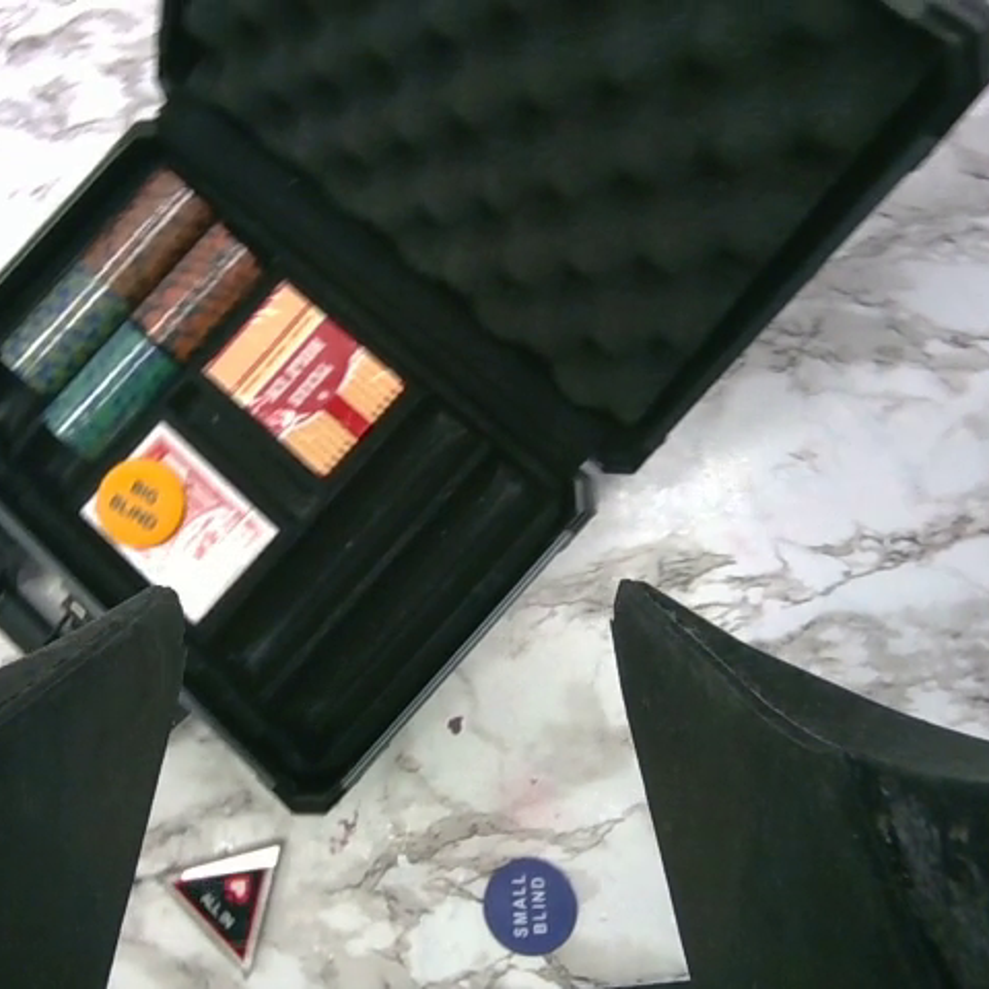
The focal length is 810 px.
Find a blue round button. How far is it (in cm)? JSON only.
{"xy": [530, 905], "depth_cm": 41.4}
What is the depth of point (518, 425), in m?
0.391
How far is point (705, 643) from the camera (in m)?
0.109
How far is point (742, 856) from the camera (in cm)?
8.9
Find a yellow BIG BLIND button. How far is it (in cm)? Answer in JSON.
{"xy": [141, 495], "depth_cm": 43.0}
